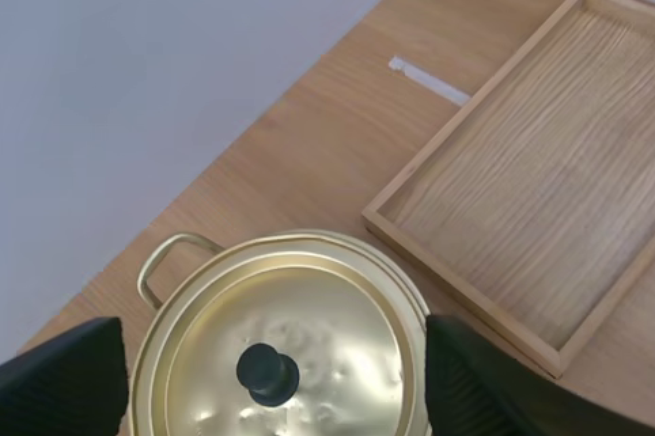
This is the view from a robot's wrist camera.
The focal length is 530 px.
the black knob @ <268, 372> width (real): 3.3cm
farther one between the wooden tray @ <555, 186> and the black knob @ <268, 372>: The wooden tray
